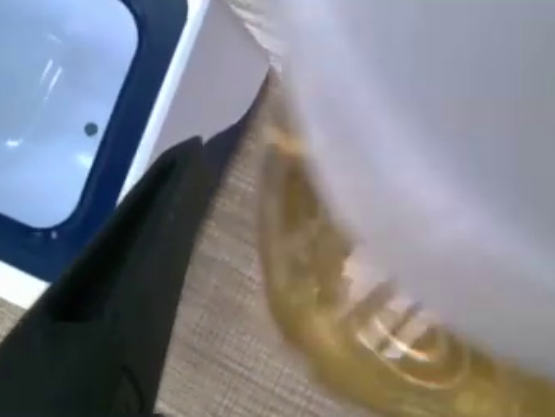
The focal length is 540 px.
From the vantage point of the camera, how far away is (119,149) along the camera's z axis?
0.149 metres

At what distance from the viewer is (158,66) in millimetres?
147

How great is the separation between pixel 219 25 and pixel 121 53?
28mm

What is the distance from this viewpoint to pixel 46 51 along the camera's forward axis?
0.159 meters

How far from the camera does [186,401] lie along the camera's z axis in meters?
0.204

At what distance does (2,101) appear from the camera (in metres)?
0.162

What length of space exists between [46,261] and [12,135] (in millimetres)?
37

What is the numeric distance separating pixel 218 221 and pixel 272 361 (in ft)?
0.181

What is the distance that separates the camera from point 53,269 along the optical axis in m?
0.155

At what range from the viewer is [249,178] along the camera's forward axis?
0.210m

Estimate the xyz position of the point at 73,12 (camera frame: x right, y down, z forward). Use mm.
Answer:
(-56, -55, 155)

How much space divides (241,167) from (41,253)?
3.08 inches

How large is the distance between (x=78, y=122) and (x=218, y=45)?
1.73 inches

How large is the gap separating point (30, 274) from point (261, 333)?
0.263ft

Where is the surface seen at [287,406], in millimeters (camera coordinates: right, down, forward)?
(4, 70, 196)

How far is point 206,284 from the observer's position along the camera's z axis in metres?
0.208

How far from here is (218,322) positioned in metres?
0.205

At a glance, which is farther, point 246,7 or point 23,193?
point 246,7

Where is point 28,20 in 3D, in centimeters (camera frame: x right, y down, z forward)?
(-6.9, -5.3, 16.0)
